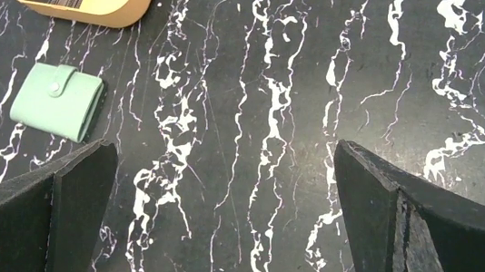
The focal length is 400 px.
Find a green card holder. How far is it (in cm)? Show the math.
Location: (59, 93)
Edge pixels: (45, 131), (67, 66)
Size in the image = √((67 - 45)² + (131 - 66)²) = 69 px
Actual size ≈ 8.0 cm
Depth = focal length × actual size / size in the image = 400 × 8.0 / 69 = 46.4 cm
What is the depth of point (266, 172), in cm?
38.8
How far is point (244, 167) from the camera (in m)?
0.395
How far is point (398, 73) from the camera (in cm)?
38.0
